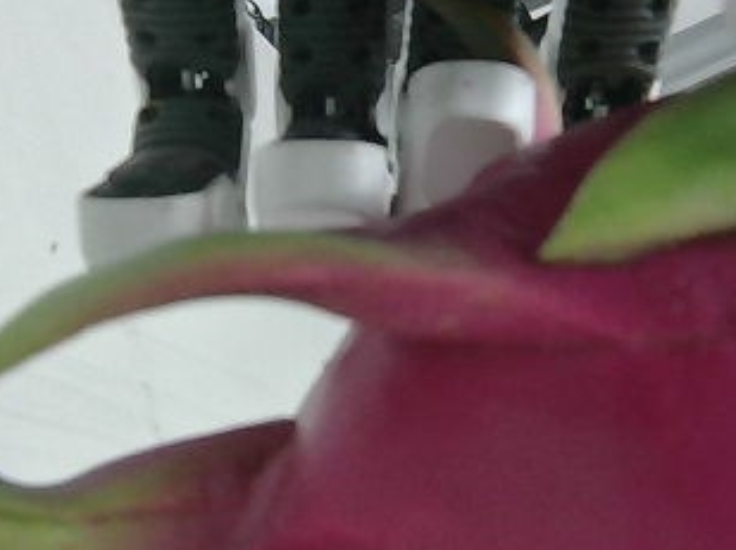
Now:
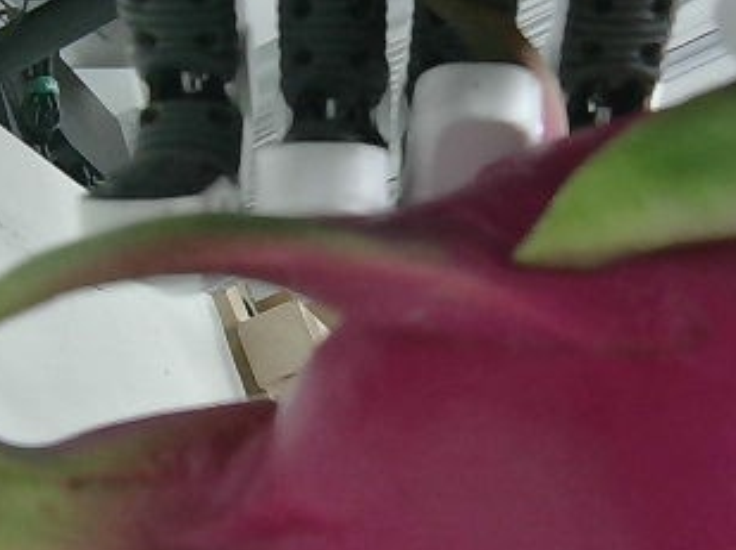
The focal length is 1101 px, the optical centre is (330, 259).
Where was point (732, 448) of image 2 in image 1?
moved
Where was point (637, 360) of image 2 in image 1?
moved
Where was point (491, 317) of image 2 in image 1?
moved
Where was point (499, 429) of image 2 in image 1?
moved
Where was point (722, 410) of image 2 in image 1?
moved
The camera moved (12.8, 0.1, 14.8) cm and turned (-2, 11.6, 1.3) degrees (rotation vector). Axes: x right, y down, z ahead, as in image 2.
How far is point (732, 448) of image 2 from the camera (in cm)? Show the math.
Same point in image 1: it moved, so can't triangulate
Depth by eye ≈ 8.6 cm
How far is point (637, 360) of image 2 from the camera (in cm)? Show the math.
Same point in image 1: it moved, so can't triangulate
Depth by eye ≈ 9.1 cm
